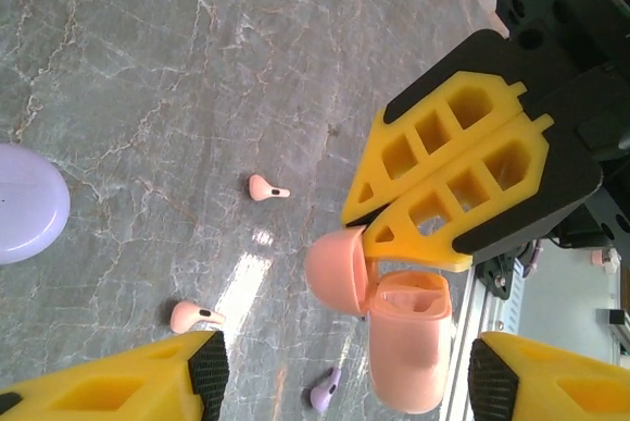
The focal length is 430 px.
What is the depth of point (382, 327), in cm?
10.1
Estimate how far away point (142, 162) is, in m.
0.229
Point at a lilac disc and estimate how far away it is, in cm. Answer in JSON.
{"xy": [22, 202], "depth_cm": 17.1}
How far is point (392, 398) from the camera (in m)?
0.104
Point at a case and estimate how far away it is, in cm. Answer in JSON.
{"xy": [407, 349], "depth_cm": 9.8}
